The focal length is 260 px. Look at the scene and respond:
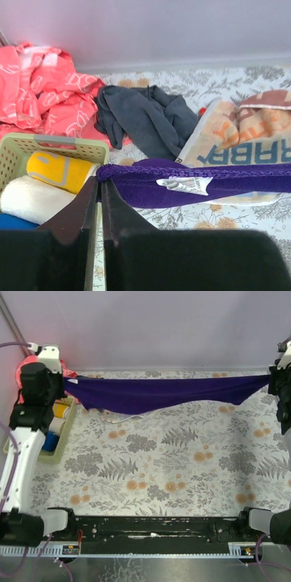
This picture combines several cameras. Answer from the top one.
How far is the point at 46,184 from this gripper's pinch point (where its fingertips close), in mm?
339

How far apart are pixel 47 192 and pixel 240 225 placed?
33.9 centimetres

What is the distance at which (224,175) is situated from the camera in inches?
5.83

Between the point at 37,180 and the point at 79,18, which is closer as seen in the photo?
the point at 37,180

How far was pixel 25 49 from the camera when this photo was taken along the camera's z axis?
52.8 cm

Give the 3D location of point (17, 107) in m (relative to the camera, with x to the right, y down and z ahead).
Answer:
(-0.235, -0.070, 0.449)

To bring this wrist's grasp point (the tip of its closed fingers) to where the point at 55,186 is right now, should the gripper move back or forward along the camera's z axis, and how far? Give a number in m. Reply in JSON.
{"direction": "forward", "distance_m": 0.304}

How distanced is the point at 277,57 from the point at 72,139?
493mm

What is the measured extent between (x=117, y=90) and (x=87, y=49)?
0.14 metres

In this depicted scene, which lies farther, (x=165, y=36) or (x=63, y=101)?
(x=165, y=36)

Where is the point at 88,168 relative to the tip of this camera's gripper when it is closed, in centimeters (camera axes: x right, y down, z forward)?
(-7.5, 1.9, 30.5)

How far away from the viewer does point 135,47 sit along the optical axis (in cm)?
57.8

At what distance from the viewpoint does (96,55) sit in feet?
1.95

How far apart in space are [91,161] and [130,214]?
426 mm

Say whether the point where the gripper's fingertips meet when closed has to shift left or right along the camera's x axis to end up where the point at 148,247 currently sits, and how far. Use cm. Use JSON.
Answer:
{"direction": "right", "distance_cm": 2.7}

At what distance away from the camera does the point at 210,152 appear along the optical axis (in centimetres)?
49.3

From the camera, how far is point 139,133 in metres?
0.51

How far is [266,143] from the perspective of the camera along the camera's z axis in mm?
495

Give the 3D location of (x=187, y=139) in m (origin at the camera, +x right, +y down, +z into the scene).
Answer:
(0.078, -0.012, 0.518)

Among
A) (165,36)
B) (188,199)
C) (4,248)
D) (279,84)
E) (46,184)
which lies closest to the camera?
(4,248)

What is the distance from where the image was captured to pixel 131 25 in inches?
20.71

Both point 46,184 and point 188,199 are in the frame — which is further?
point 46,184

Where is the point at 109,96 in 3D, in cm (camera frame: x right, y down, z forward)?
(-7.2, -9.9, 51.8)

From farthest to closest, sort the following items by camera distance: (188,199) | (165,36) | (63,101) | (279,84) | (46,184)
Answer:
1. (279,84)
2. (165,36)
3. (63,101)
4. (46,184)
5. (188,199)

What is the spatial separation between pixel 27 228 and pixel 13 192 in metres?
0.07

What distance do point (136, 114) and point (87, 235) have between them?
0.44 meters

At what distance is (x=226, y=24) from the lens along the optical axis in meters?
0.54
